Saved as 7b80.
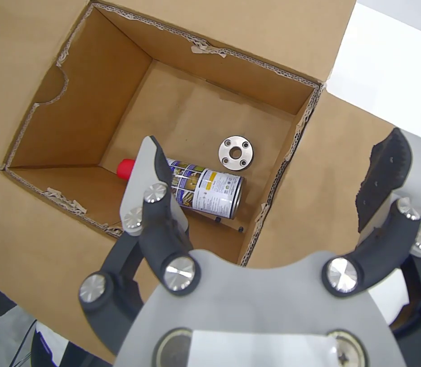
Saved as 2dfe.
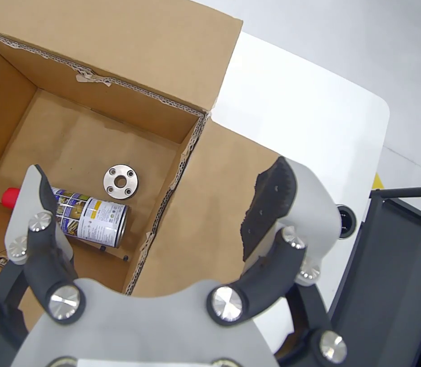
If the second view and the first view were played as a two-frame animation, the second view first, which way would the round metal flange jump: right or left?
right
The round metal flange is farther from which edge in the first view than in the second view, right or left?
left
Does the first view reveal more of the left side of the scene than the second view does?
yes
